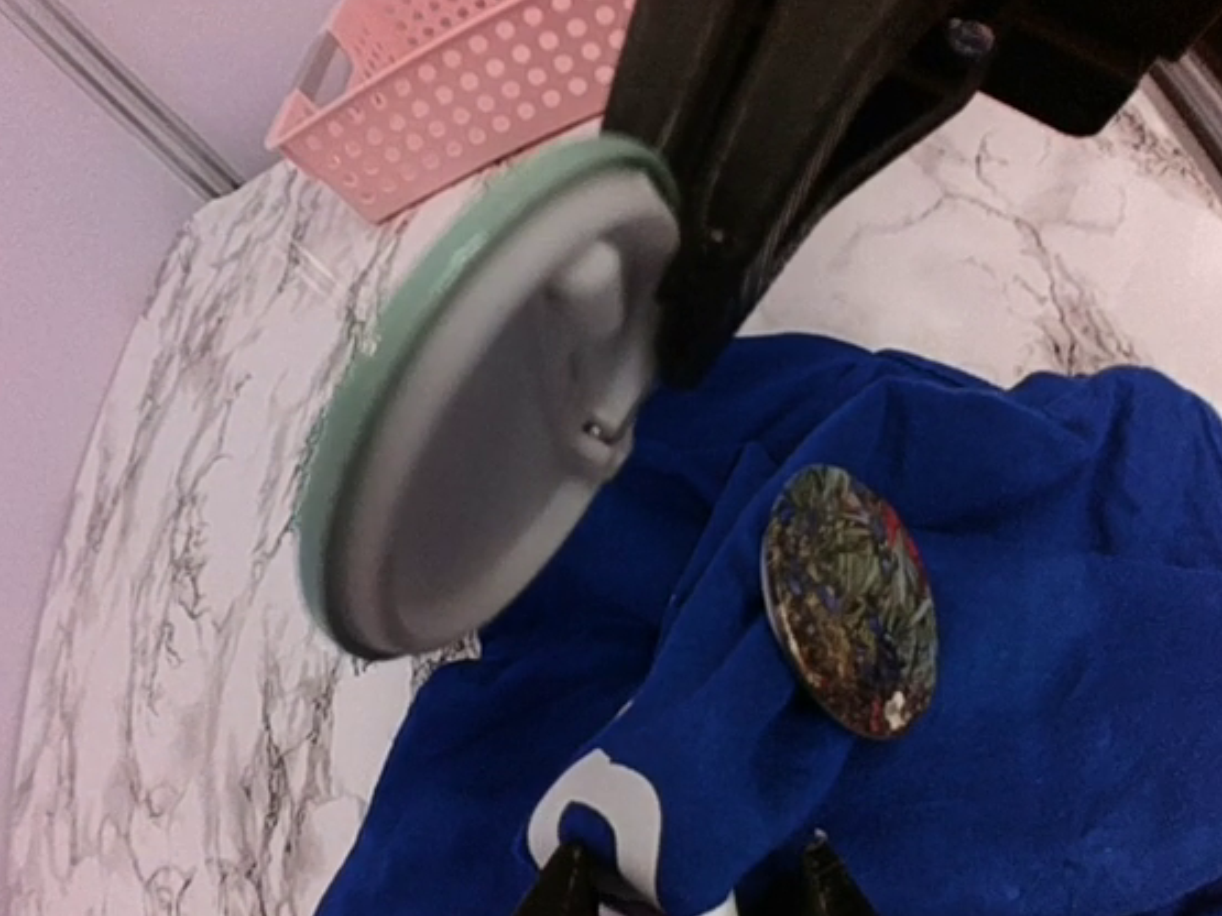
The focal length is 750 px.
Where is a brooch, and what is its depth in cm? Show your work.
Position in the image: (848, 602)
Edges: (805, 469), (894, 736)
Size in the image = √((894 - 805)² + (736 - 469)²) = 281 px
Physical size ≈ 4.3 cm
Depth = focal length × physical size / size in the image = 750 × 4.3 / 281 = 11.5 cm
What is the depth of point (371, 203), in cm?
37.6
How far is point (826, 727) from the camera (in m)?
0.101
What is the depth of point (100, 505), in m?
0.408
